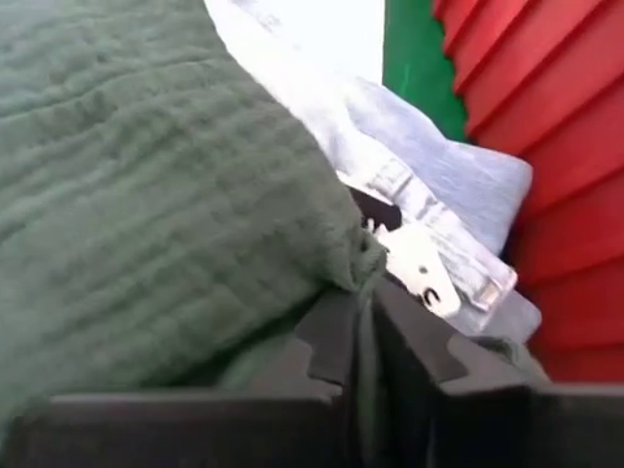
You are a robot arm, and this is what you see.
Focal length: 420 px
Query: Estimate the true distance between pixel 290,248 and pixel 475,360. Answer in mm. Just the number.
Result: 44
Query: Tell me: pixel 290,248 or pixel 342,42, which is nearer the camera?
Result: pixel 290,248
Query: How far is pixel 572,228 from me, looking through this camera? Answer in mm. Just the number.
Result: 190
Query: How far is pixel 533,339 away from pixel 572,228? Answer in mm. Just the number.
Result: 62
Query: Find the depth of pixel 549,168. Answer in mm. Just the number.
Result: 201
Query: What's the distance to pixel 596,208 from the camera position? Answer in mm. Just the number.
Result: 178
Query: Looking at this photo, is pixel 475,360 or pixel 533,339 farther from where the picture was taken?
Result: pixel 533,339
